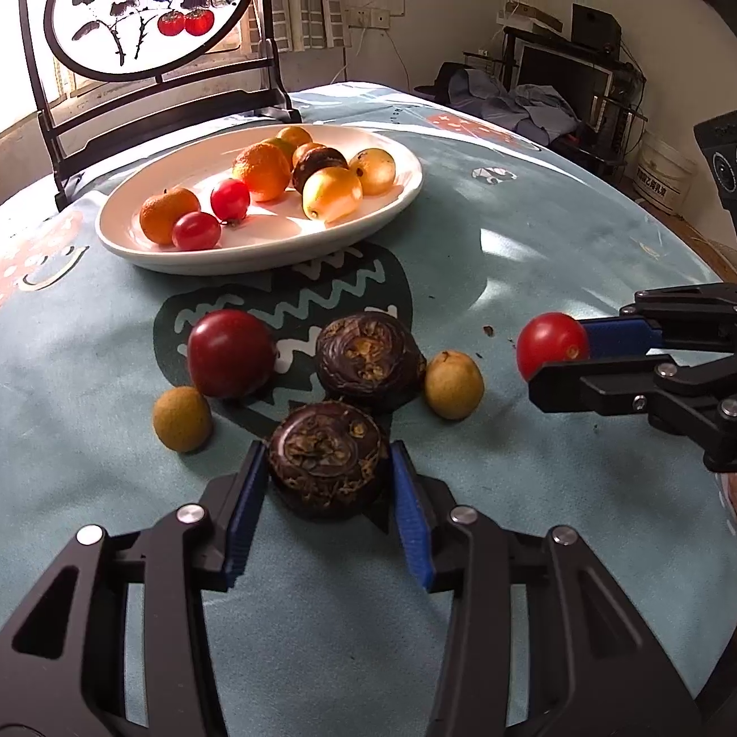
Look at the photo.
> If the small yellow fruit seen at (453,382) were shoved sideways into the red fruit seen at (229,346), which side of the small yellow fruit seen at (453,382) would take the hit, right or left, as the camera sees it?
Left
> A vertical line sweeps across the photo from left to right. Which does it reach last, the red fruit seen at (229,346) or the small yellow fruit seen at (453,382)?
The small yellow fruit
